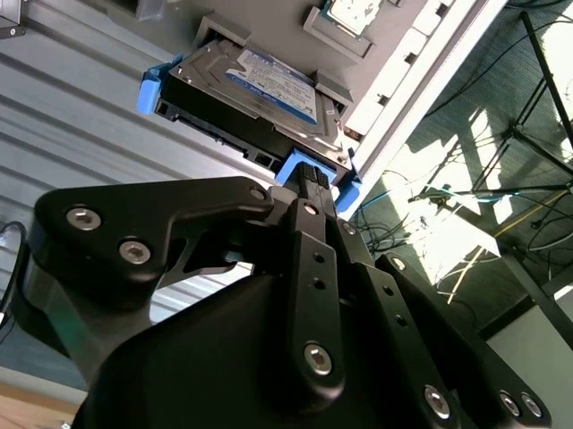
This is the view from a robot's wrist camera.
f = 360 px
[request] Verify: pixel (310, 371) has smaller depth from the camera than pixel (29, 322). (yes/no)
[reply] yes
[request] Verify: pixel (197, 66) has smaller depth from the camera than pixel (372, 416). (yes/no)
[reply] no
[request] Verify: pixel (121, 199) has smaller depth from the camera than pixel (533, 24). (yes/no)
[reply] yes
